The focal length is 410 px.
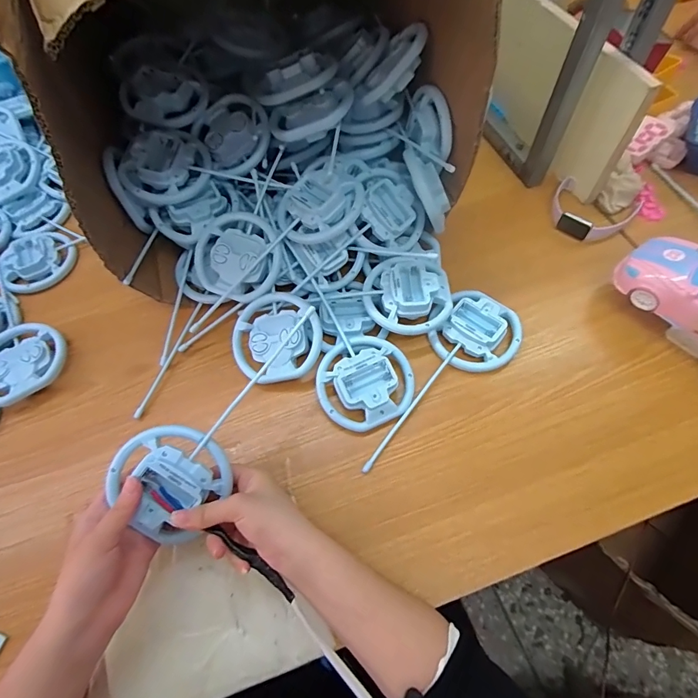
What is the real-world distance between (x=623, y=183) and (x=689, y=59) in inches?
17.08

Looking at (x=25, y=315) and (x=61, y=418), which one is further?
(x=25, y=315)

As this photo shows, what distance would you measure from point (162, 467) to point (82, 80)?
401mm

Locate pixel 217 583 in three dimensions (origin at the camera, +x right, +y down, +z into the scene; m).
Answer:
(-0.117, 0.209, 0.362)

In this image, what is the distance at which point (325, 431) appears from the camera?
425 mm

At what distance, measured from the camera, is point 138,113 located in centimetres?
47.2

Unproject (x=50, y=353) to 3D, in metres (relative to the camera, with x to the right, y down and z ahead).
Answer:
(-0.341, 0.005, 0.464)

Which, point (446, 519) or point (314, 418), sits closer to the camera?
point (446, 519)

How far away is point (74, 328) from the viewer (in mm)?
505

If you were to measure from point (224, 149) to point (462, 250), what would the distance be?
1.035 ft

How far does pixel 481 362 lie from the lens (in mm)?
450

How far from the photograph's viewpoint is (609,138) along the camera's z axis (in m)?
0.494

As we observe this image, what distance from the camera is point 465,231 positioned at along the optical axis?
543mm

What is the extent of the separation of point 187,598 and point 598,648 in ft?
3.098

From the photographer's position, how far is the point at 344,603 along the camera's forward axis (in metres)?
0.314

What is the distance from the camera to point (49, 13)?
0.824ft

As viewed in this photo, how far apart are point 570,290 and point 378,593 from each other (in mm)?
405

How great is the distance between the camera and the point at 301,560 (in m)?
0.320

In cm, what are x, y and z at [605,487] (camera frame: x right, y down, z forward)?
(24.9, 13.4, 39.4)

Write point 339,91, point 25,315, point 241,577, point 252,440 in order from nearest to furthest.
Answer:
point 241,577 < point 252,440 < point 339,91 < point 25,315

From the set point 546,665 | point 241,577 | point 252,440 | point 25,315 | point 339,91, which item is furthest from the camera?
point 546,665

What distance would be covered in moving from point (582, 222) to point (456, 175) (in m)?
0.185

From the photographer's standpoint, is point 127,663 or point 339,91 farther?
point 339,91
